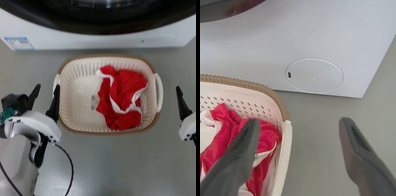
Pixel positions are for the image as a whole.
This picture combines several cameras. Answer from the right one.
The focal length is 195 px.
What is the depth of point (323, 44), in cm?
28.4
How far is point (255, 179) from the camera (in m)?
0.28
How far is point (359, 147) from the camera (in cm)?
8.2
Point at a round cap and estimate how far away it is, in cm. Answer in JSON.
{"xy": [313, 75], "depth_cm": 35.2}
